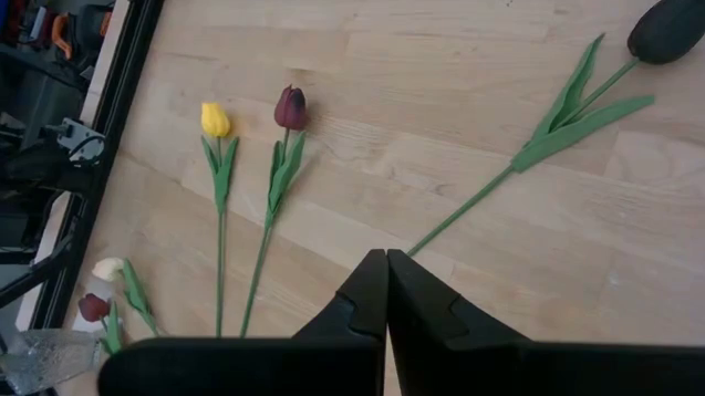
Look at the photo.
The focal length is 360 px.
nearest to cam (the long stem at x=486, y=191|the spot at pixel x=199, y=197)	long stem at x=486, y=191
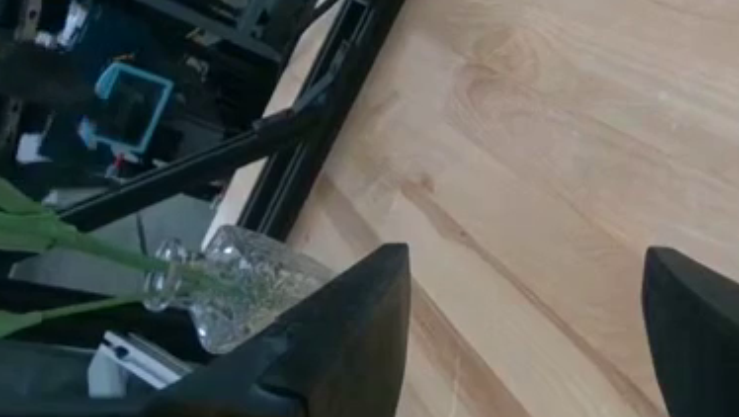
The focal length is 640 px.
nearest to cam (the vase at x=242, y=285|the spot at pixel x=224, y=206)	vase at x=242, y=285
